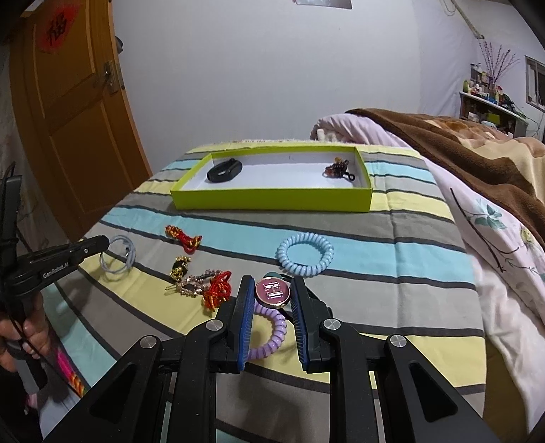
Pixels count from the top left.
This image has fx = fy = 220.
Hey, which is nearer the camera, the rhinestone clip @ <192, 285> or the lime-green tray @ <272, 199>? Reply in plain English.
The rhinestone clip.
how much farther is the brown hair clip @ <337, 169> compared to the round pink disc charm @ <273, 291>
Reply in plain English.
Roughly 20.3 cm.
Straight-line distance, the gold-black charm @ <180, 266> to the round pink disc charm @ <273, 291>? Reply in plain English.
Roughly 13.4 cm.
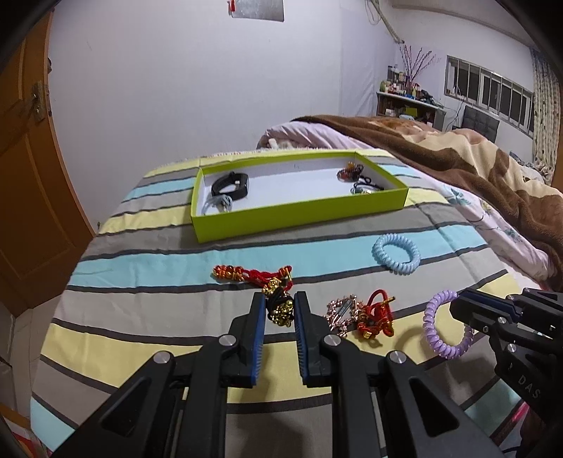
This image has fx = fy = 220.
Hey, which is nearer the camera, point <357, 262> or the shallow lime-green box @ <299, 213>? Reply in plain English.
Point <357, 262>.
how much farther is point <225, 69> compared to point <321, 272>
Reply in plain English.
Roughly 75.7 cm.
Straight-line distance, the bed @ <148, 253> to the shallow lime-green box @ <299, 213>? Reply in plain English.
Roughly 17.6 cm.
